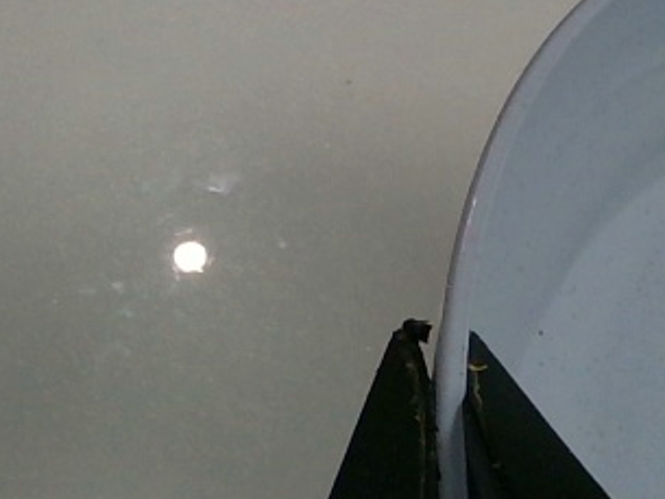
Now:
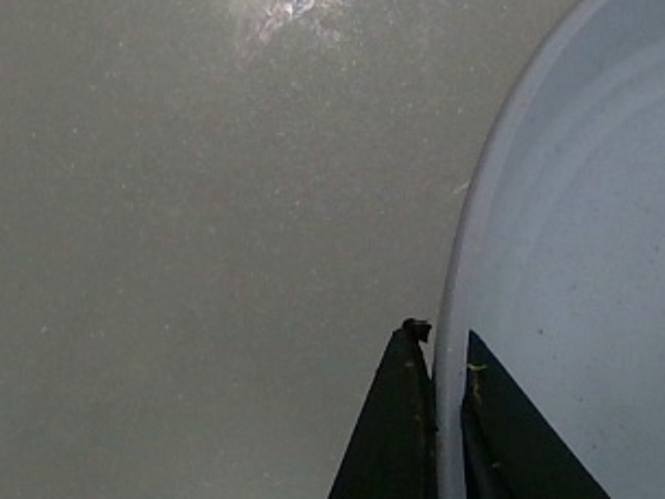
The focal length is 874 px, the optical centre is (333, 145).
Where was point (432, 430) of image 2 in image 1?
on the gripper
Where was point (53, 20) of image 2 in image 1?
out of view
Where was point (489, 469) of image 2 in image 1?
on the gripper
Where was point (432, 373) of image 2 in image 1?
on the gripper
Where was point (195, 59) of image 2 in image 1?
out of view
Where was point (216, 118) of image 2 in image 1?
out of view
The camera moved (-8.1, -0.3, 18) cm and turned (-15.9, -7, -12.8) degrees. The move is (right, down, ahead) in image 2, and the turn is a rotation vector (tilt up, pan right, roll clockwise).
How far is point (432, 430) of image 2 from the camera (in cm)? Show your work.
In image 1: it moves with the camera, so can't triangulate
Depth by eye ≈ 8.1 cm
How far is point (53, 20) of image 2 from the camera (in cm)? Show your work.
In image 1: out of view, so can't triangulate
Depth by eye ≈ 20.9 cm
